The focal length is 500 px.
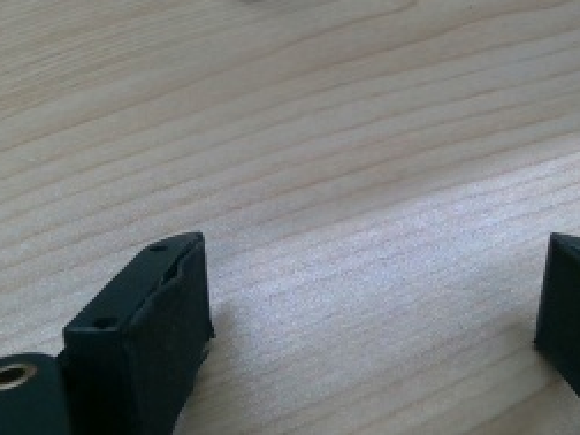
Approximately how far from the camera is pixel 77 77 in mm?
150

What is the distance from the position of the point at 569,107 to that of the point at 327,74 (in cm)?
6.8

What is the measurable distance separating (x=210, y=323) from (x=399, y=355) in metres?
0.040

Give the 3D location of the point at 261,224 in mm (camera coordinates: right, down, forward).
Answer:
(-7, 2, 120)

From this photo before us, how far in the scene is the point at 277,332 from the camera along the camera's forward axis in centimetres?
10.6

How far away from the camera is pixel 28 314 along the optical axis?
112 mm

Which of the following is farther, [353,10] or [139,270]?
[353,10]

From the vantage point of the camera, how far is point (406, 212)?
0.119 m

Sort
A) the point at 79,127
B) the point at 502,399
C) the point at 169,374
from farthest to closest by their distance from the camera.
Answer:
the point at 79,127 > the point at 502,399 > the point at 169,374

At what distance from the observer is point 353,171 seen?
0.127 metres

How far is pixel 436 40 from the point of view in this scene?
0.493 ft

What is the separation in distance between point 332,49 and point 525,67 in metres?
0.057

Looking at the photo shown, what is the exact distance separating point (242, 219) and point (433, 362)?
0.179ft

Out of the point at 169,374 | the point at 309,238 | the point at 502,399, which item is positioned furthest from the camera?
the point at 309,238

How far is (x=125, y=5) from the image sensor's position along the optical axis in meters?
0.166

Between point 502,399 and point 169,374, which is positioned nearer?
point 169,374

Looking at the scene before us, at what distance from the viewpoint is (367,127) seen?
0.439ft

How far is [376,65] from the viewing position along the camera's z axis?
0.146m

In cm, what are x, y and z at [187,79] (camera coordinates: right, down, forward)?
(-2.9, -3.9, 14.7)

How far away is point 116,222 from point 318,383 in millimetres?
62

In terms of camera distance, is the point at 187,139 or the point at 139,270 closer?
the point at 139,270

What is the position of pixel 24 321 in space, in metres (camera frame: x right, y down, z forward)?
(-0.057, 0.023, 0.111)
